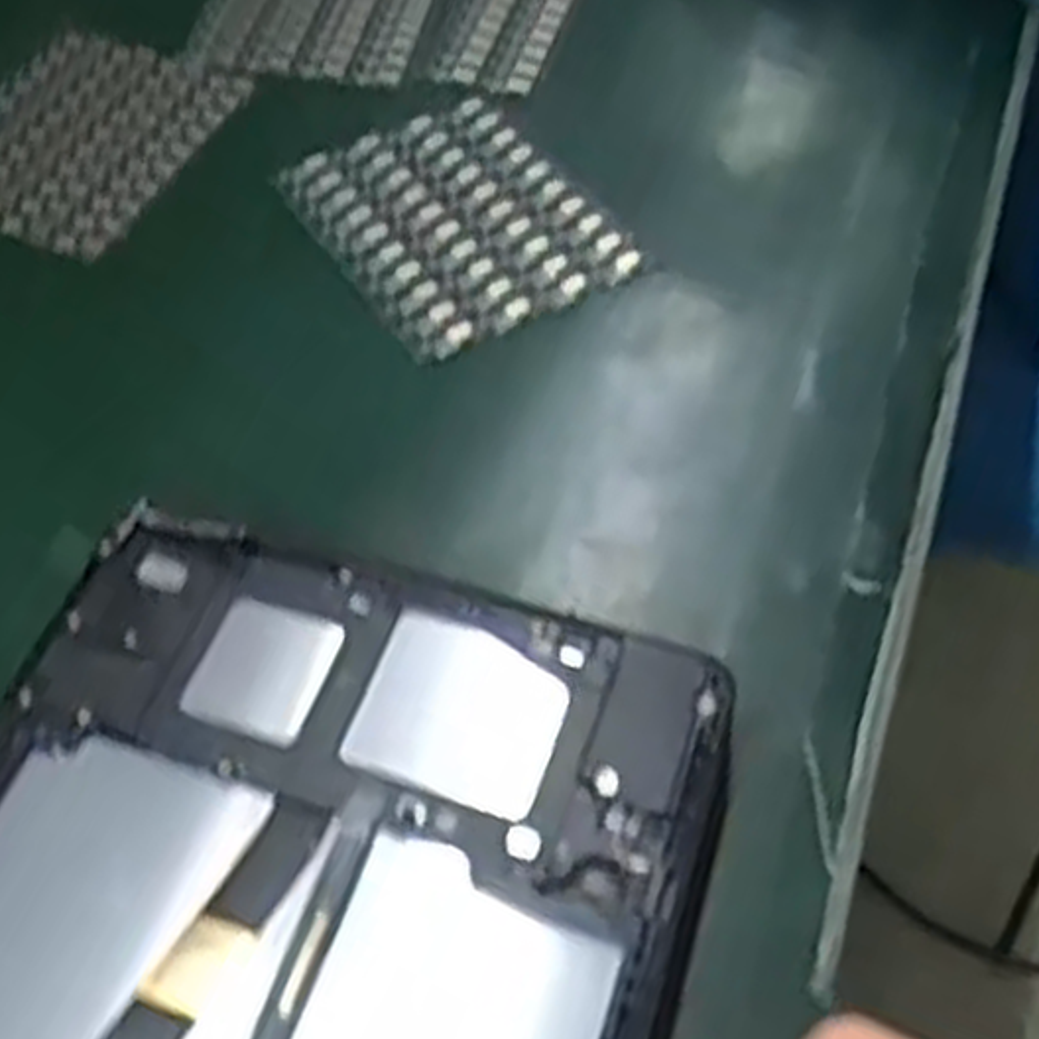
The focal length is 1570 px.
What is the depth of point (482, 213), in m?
0.48
